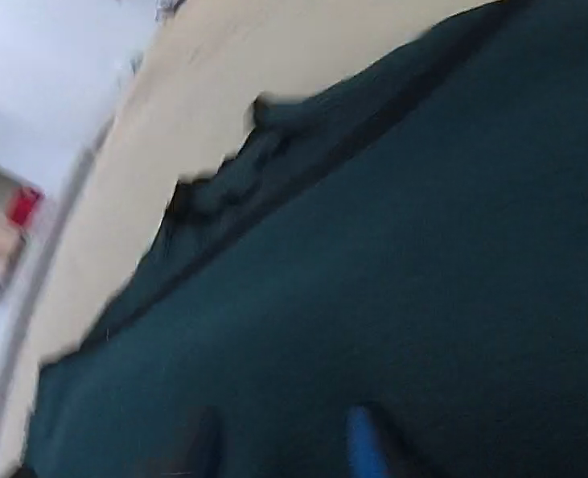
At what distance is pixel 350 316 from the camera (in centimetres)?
14.8

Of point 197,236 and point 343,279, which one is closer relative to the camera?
point 343,279

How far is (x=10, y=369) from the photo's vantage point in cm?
124.0

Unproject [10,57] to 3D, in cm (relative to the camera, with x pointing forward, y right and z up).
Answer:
(172.6, -114.9, 77.8)

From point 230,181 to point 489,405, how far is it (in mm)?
189

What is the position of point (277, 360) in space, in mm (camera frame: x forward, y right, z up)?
(162, -6, -40)

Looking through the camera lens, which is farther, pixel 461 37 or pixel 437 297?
pixel 461 37

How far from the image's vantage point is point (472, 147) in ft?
0.47

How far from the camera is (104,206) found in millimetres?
548

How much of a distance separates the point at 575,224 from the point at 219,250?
0.16m

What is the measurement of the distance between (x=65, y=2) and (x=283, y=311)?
6.534ft

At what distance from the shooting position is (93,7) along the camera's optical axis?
1.71 metres

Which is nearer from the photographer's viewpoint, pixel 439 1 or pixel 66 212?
pixel 439 1

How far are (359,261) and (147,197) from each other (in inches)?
11.58

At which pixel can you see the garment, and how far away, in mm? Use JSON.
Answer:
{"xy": [584, 257], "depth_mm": 101}

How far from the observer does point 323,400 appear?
14.0 cm

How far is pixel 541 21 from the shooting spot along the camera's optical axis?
13.7 cm

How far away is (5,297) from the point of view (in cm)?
202.7
